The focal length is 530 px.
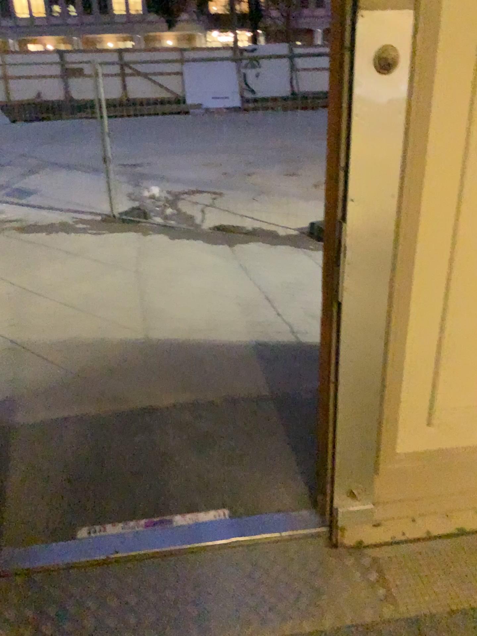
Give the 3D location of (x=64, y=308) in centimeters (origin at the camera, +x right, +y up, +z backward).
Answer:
(-132, 2, -402)

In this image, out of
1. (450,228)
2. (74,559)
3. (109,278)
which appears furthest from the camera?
(109,278)

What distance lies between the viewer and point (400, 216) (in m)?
1.38

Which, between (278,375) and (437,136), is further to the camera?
(278,375)

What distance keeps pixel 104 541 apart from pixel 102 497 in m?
0.23

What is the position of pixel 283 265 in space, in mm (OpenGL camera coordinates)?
(404, 398, -4637)

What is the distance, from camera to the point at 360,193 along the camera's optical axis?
1.33 meters

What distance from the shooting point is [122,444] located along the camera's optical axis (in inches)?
91.0

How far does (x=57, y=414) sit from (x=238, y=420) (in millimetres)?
890

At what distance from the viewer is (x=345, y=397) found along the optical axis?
1584 millimetres

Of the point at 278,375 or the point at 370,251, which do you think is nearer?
the point at 370,251

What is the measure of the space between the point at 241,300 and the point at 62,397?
1608 millimetres

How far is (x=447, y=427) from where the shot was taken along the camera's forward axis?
1.69m

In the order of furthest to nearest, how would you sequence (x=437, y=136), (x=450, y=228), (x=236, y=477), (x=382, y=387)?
(x=236, y=477)
(x=382, y=387)
(x=450, y=228)
(x=437, y=136)

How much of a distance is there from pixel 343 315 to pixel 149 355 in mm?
1891

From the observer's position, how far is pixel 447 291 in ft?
4.87

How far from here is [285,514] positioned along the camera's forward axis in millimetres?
1890

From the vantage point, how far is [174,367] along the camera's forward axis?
9.71 ft

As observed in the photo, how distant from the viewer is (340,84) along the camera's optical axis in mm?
1253

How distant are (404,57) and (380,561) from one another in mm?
1519

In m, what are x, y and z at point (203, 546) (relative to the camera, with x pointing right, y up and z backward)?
(-0.11, -0.80, -1.79)

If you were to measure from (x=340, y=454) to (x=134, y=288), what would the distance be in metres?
2.99
